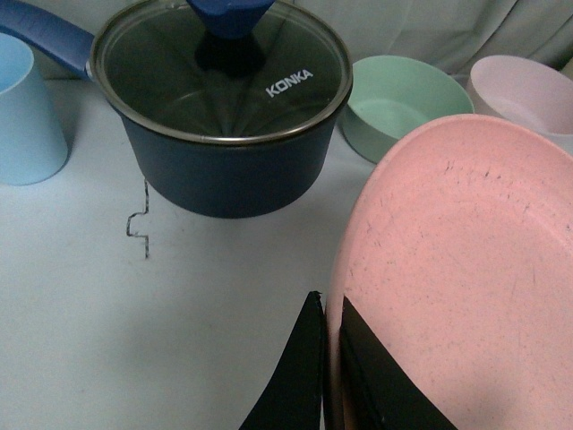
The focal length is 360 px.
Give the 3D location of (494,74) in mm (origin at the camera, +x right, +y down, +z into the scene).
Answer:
(225, -157, 382)

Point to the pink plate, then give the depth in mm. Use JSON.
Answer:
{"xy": [466, 270], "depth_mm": 145}

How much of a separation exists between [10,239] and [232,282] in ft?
0.523

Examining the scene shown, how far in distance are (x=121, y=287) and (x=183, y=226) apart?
0.061 metres

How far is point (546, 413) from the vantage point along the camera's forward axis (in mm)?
135

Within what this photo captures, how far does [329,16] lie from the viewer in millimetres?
314

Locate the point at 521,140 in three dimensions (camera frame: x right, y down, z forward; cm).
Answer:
(10.6, -3.6, 15.9)

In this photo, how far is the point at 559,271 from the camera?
0.543 feet

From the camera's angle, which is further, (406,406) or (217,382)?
(217,382)

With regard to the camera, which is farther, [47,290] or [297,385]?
[47,290]

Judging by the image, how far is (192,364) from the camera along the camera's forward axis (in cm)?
21.2

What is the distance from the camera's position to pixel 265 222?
0.913ft

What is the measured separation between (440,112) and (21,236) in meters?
0.368

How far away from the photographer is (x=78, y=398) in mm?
196

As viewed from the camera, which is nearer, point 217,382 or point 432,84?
point 217,382

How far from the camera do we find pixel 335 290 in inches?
3.50

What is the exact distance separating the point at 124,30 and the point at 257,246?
0.175m

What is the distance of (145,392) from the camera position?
200 mm
